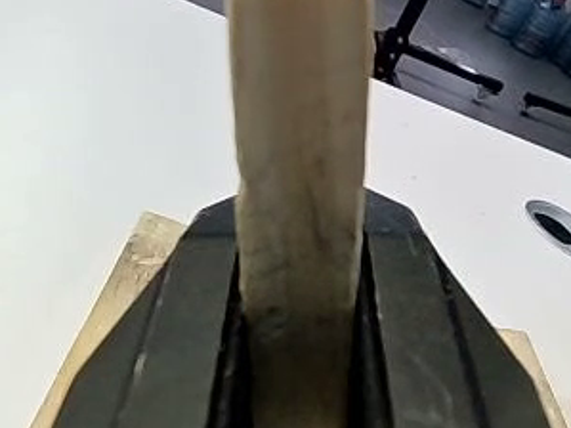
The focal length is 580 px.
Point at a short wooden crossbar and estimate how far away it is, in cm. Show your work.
Position in the image: (296, 96)
Edge pixels: (235, 234), (361, 234)
Apparent span = 361 - 235 = 126 px
Actual span ≈ 1.3 cm
Depth = focal length · actual span / apparent span = 580 · 1.3 / 126 = 6.0 cm
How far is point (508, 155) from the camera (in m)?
0.44
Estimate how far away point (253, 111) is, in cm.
5.9
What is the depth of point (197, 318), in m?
0.06
